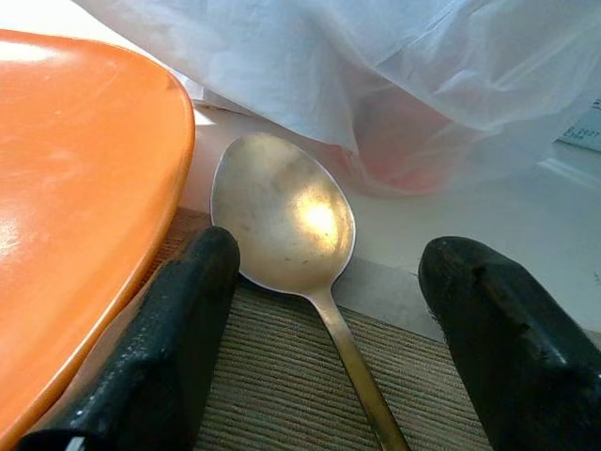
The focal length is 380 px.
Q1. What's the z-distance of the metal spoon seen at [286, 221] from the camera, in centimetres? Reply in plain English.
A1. Seen from the camera, the metal spoon seen at [286, 221] lies at a depth of 12.4 cm.

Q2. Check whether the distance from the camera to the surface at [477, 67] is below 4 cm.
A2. no

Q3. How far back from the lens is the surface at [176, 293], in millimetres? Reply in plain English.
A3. Looking through the camera, the surface at [176, 293] is about 68 mm away.

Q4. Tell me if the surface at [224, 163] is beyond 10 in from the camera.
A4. no

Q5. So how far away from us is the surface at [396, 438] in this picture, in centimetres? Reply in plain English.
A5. The estimated depth of the surface at [396, 438] from the camera is 8.0 cm.

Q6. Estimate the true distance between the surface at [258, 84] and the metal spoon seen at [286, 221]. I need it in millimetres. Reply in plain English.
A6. The distance of the surface at [258, 84] from the metal spoon seen at [286, 221] is about 45 mm.

